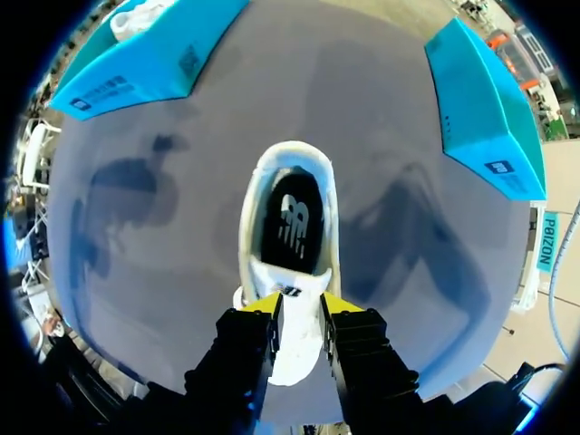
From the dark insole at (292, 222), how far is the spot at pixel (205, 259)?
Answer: 0.129 m
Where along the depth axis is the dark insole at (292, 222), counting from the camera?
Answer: 0.180 m
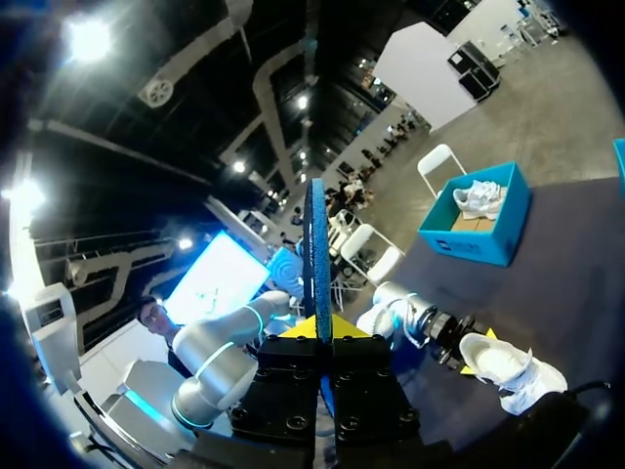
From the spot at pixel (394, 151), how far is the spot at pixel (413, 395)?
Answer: 7.451 m
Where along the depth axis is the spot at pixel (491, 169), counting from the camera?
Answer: 0.506 m
